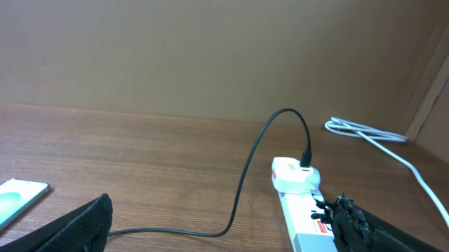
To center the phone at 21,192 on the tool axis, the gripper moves 28.6 cm left and 14.8 cm down.
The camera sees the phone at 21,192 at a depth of 32.0 cm.
